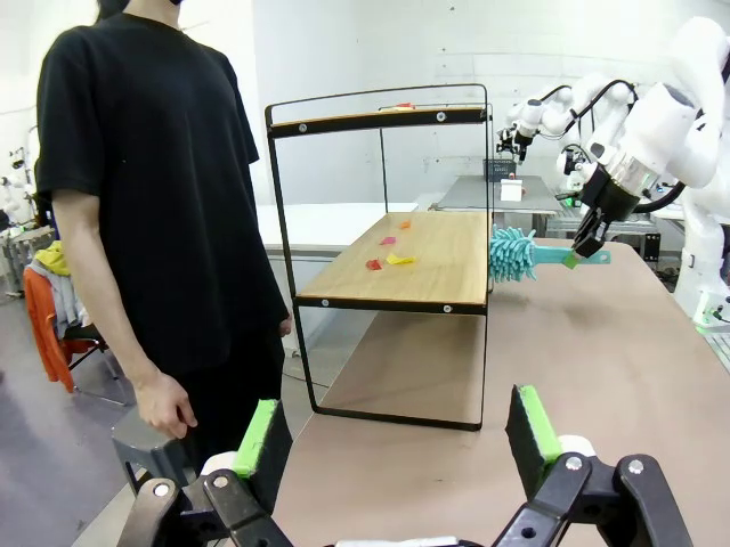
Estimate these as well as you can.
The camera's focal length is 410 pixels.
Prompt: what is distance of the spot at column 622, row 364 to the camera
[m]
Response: Somewhere near 0.512 m.

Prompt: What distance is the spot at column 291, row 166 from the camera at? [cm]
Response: That's 217.4 cm.

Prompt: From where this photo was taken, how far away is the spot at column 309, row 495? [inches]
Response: Close to 14.6 in.

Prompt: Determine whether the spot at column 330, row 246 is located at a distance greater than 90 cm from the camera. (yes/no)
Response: Yes

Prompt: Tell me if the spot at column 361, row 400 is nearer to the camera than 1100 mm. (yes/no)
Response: Yes

